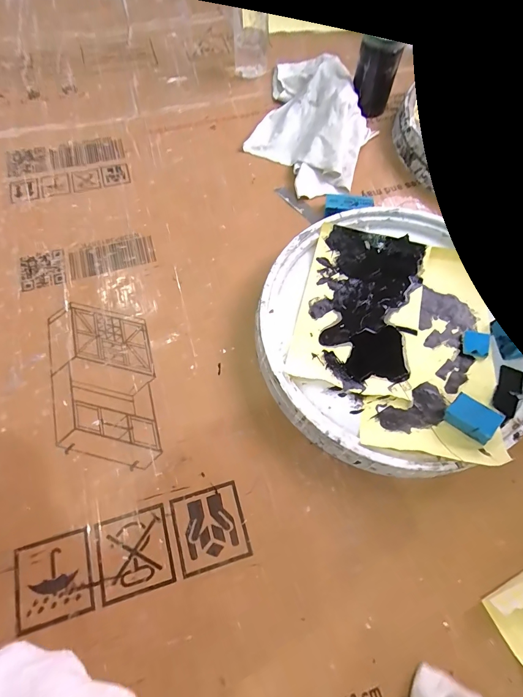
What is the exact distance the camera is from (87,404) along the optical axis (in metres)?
0.35

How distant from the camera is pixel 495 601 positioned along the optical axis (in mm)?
280

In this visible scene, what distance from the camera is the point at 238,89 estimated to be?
53.1cm

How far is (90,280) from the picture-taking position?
40.2cm

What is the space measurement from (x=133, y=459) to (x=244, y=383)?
0.427ft

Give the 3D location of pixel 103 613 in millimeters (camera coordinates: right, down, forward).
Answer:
(-131, 219, 287)

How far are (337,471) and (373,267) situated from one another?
0.22 metres

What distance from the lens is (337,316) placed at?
1.197 feet

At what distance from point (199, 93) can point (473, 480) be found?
24.26 inches

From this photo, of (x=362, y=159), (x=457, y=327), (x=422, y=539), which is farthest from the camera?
(x=362, y=159)

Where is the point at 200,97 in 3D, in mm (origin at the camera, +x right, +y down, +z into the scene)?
(-91, -373, 516)

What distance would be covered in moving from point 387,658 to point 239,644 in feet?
0.40

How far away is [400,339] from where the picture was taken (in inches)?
14.06

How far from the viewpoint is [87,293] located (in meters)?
0.39

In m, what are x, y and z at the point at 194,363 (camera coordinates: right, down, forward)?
(-0.071, 0.016, 0.369)

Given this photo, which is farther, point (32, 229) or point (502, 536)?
point (32, 229)

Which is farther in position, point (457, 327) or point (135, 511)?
point (457, 327)

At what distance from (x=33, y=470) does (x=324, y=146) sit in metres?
0.50

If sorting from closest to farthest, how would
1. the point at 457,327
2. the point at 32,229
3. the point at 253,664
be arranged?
1. the point at 253,664
2. the point at 457,327
3. the point at 32,229

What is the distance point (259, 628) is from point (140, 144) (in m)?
0.57

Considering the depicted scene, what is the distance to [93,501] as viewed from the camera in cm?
31.9

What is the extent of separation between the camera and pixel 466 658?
28.1cm

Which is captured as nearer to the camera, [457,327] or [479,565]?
[479,565]
